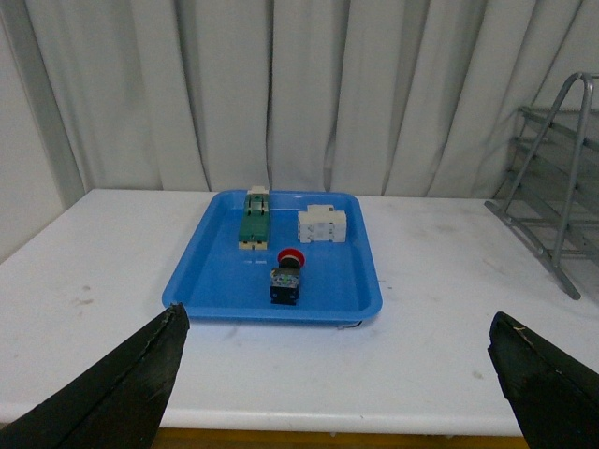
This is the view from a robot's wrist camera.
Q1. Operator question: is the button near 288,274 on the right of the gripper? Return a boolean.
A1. false

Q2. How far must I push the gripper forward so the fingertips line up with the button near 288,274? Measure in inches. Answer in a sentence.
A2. Projected onto the approach axis, the distance from the fingertips to the button near 288,274 comes to 12.1 inches.

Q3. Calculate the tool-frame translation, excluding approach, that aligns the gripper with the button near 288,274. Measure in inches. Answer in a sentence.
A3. To center the button near 288,274 on the tool axis, the gripper moves 0.9 inches to the left and 8.6 inches down.

